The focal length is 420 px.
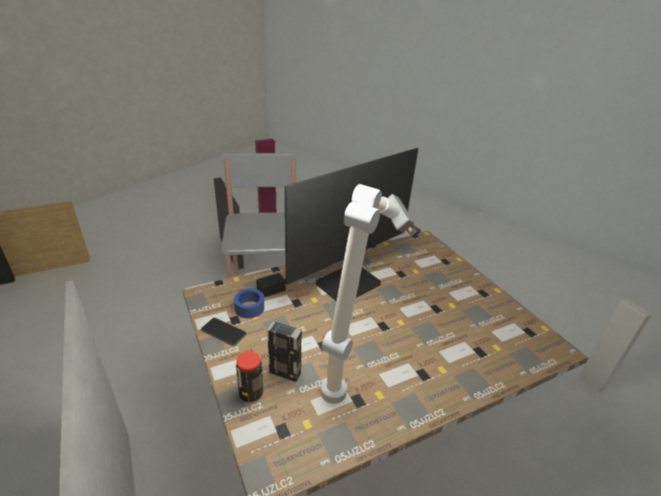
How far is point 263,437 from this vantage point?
1104 millimetres

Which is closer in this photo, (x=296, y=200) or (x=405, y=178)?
(x=296, y=200)

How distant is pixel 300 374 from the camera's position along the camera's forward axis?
1.277 m

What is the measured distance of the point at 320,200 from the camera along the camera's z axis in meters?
1.342

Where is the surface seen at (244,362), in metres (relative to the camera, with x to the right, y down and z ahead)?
(-0.230, 0.304, 1.129)

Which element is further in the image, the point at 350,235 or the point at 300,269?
the point at 300,269

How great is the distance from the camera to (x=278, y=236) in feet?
7.974

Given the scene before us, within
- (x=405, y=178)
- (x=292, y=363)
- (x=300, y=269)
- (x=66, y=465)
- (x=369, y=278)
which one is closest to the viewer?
(x=66, y=465)

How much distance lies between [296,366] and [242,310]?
334mm

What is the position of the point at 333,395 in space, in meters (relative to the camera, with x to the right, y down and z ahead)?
(0.008, 0.410, 1.182)

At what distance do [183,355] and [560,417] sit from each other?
6.311 feet

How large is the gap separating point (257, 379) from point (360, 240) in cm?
48.5

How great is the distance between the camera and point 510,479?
1791 mm

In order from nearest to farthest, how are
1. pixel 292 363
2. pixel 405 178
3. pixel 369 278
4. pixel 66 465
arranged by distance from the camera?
1. pixel 66 465
2. pixel 292 363
3. pixel 405 178
4. pixel 369 278

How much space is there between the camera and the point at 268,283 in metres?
1.558

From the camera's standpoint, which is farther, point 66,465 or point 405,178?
point 405,178

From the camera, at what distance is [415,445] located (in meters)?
1.895

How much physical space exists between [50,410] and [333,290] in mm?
1465

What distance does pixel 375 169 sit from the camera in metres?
1.446

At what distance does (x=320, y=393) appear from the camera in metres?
1.228

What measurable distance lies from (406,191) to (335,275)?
1.411 ft

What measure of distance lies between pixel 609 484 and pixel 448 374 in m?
1.126

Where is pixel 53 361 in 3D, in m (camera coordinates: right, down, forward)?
(-1.426, 0.584, 2.185)
